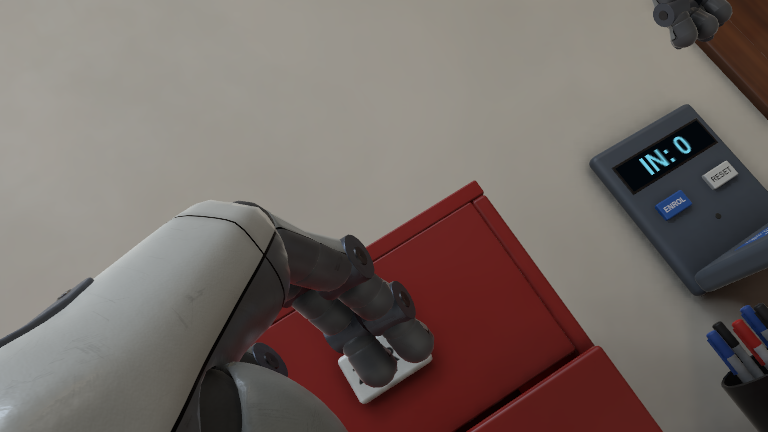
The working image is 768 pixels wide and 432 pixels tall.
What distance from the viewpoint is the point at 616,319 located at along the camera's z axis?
2.110 feet

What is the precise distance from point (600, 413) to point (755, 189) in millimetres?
606

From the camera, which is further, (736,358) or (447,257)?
(736,358)

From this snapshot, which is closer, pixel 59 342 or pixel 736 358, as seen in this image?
pixel 59 342

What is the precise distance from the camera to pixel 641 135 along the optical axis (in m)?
0.72

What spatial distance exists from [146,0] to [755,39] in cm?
98.3

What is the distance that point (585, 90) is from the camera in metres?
0.76

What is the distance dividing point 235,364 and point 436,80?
67.7cm

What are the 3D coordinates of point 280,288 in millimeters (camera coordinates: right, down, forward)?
(-23, 16, 127)

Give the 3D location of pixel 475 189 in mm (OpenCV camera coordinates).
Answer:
(43, -12, 271)

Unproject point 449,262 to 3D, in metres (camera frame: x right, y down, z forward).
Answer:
(0.030, 0.021, 0.262)

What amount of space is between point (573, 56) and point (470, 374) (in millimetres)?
640

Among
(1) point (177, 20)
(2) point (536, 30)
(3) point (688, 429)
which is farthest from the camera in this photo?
(2) point (536, 30)

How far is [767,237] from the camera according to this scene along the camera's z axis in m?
0.55

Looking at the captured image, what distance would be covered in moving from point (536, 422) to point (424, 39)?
62.2 cm

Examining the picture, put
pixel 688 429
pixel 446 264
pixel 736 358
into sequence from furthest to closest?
pixel 688 429 > pixel 736 358 > pixel 446 264

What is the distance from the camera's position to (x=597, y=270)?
26.11 inches

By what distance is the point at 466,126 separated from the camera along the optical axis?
2.364 feet

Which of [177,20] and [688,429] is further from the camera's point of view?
[177,20]

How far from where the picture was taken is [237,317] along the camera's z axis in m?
0.11

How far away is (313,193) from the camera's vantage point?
66.7 cm

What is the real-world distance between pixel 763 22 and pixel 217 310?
1.20 meters

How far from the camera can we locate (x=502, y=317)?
25.3 cm
